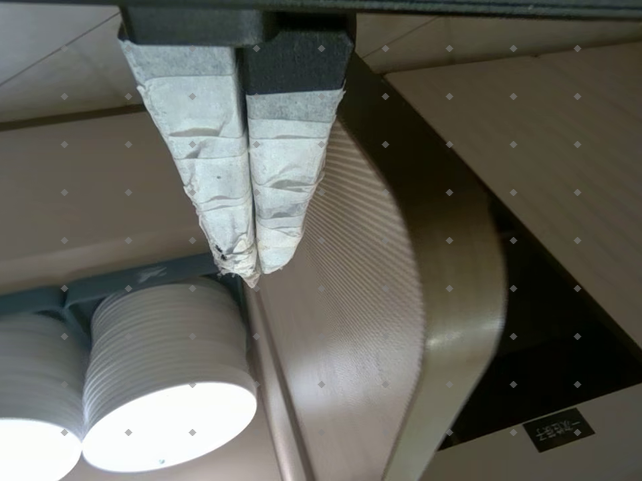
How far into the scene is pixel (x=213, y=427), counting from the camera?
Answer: 64.7 cm
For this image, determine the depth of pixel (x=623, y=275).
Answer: 60.5 cm
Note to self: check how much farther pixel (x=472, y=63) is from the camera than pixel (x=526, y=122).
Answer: 19.0 cm
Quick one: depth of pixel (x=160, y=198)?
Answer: 68.0 cm
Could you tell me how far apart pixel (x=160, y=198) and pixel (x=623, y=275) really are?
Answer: 68.3 cm
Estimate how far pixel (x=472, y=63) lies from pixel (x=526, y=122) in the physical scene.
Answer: 27.6 cm
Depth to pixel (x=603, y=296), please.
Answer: 57.9 cm
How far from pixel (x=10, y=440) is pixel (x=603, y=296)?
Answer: 80.6 cm
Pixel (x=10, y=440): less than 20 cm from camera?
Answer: No
